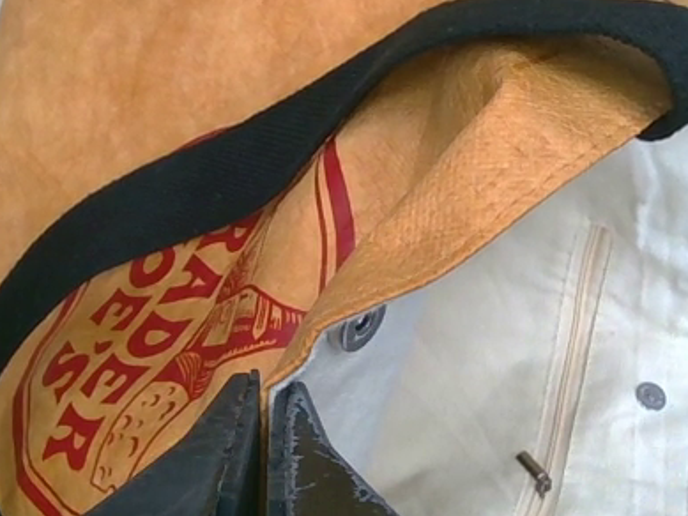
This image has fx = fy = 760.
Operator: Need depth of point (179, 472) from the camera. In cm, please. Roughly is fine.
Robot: Around 9 cm.
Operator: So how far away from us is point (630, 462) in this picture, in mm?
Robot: Roughly 340 mm.
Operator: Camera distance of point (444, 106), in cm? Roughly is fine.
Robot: Close to 19 cm.
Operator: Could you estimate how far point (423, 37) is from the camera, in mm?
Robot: Depth: 185 mm.
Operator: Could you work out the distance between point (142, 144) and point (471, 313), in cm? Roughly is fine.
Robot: Around 19 cm.
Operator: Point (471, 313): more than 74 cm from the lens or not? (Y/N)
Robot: N.
